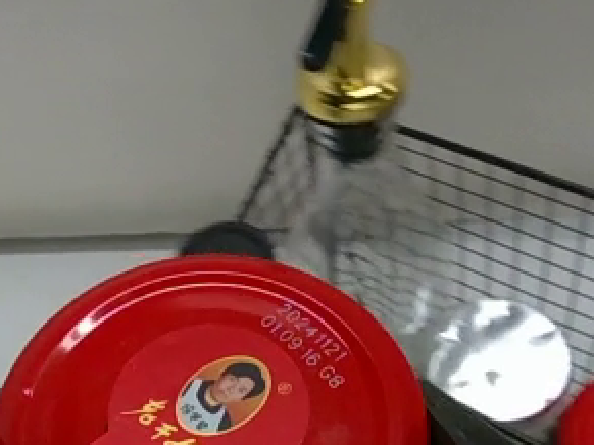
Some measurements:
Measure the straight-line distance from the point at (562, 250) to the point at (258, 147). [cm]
Just about 23.1 centimetres.
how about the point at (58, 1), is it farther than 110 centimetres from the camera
no
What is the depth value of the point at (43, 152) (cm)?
Roughly 61.8 centimetres.
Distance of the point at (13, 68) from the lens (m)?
0.564 metres, roughly.
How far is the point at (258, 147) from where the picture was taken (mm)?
Approximately 599 millimetres.
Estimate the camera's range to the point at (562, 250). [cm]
Estimated at 59.1 centimetres.
